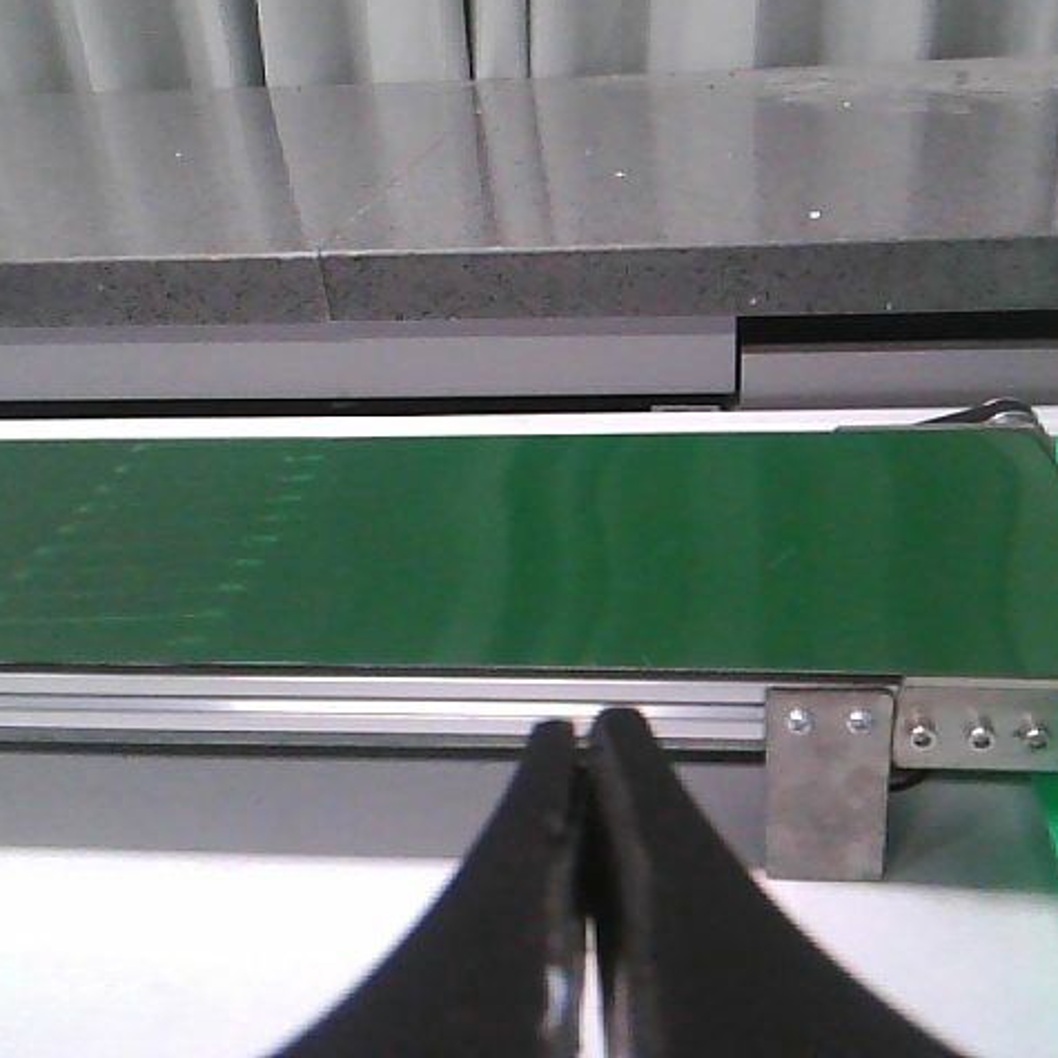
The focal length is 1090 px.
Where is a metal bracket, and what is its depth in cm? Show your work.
Position in the image: (825, 733)
Opposite edges: (767, 782), (887, 782)
Size in pixels = 887 - 767 = 120 px
True size ≈ 3.3 cm
Distance from the camera = focal length × true size / size in pixels = 1090 × 3.3 / 120 = 30.0 cm
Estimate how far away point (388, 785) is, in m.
0.371
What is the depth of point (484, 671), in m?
0.306
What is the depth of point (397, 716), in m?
0.311
